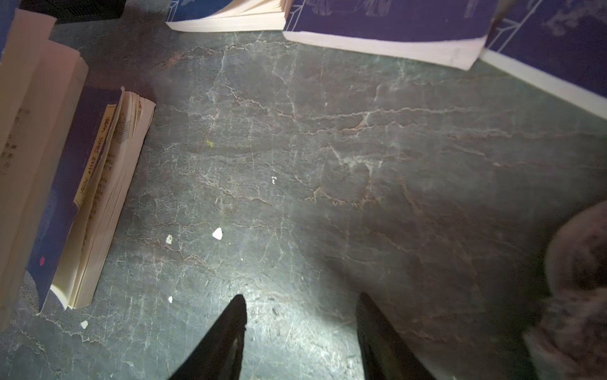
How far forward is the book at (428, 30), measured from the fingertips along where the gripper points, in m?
Around 0.091 meters.
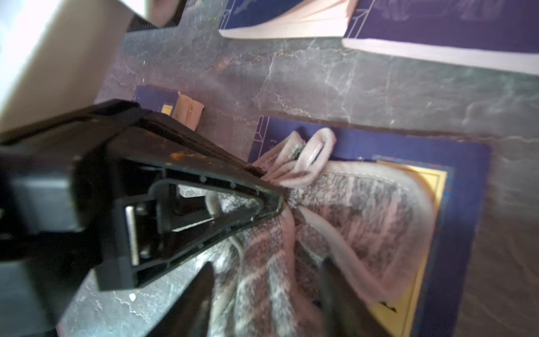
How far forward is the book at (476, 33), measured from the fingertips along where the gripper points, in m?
Around 0.056 meters.
